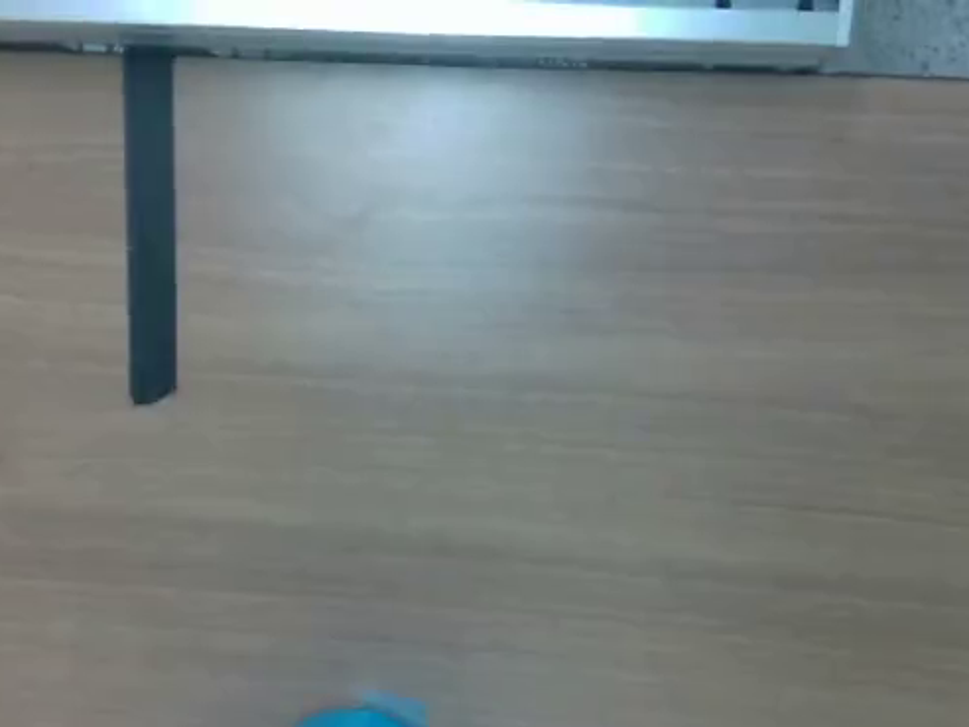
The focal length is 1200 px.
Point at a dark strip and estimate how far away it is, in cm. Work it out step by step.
Location: (148, 225)
Opposite edges: (126, 226), (175, 226)
Span in pixels = 175 - 126 = 49 px
Physical span: about 2.3 cm
Depth = focal length * physical span / span in pixels = 1200 * 2.3 / 49 = 56.3 cm
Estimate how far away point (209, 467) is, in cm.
57.5
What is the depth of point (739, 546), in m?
0.543
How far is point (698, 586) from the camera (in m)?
0.549
